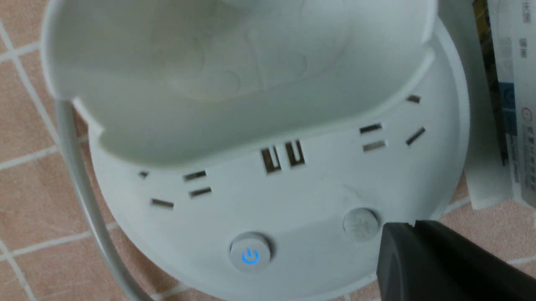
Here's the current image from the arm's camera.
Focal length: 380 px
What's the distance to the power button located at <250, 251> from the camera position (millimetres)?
133 millimetres
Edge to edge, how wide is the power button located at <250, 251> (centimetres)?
1.5 centimetres
